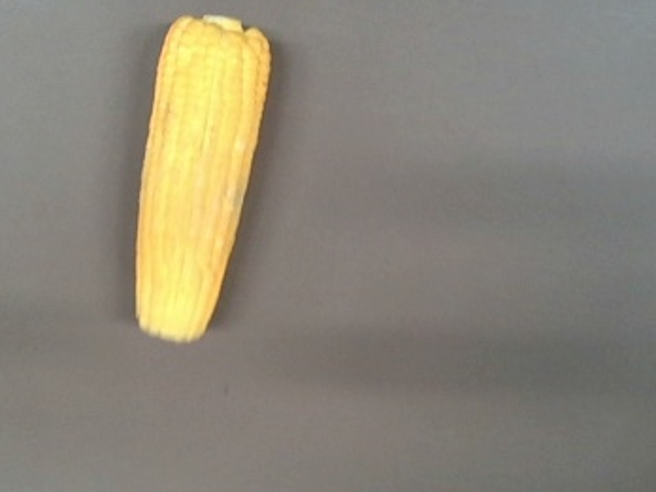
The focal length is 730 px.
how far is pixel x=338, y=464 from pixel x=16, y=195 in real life 0.234 meters
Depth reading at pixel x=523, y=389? 0.419 meters
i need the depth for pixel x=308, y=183 0.379 meters
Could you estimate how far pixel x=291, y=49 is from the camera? 0.361 meters
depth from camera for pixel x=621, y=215 0.397 meters
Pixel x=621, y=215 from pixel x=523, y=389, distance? 0.109 meters
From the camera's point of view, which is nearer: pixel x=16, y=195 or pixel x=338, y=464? Pixel x=16, y=195
